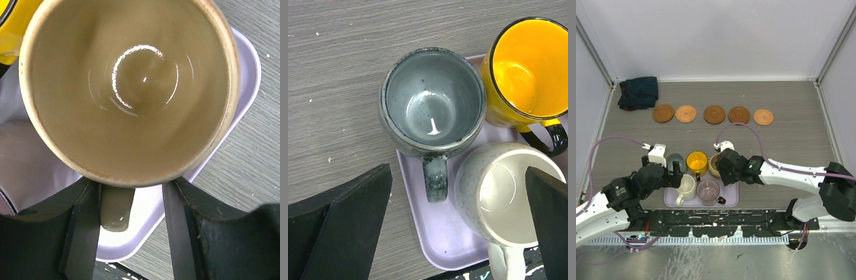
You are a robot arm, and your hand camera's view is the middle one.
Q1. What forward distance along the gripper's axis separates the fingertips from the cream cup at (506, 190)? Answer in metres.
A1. 0.042 m

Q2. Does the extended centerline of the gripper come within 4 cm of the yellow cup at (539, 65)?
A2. no

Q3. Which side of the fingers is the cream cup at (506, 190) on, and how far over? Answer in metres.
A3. 0.051 m to the right

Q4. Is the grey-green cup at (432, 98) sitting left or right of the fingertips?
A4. left

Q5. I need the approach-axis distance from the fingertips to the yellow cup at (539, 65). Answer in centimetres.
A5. 14.4 cm

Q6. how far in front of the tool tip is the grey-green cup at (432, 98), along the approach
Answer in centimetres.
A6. 11.5 cm

